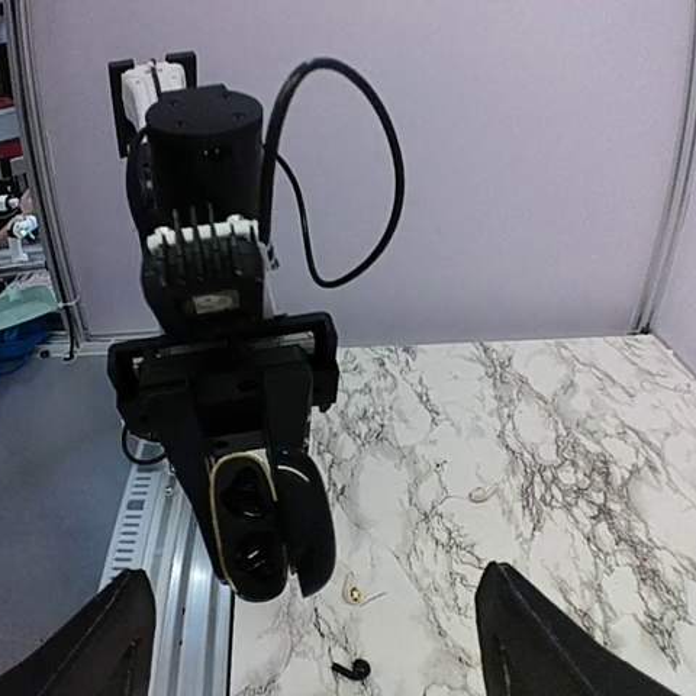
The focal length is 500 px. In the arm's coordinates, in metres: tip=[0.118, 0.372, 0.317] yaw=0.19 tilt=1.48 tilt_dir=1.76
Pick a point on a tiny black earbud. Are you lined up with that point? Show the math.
Tiny black earbud: at (358, 673)
Where the gripper would land if lowered vertically: below the image
Error right in the image ≈ 0.032 m
Error up in the image ≈ 0.098 m
Image right, in the arm's axes = (cos(yaw), sin(yaw)) = (cos(0.19), sin(0.19)) = (0.982, 0.189)
Image up, in the arm's axes = (-sin(yaw), cos(yaw)) = (-0.189, 0.982)
Move = error right · image right + error up · image up = 0.032 · (0.982, 0.189) + 0.098 · (-0.189, 0.982) = (0.013, 0.102) m
Goal = tip + move = (0.118, 0.372) + (0.013, 0.102) = (0.131, 0.474) m
Length of the move = √(0.013² + 0.102²) = 0.103 m
Lined up (within 0.02 m)? 0.103 ≥ 0.02, so no
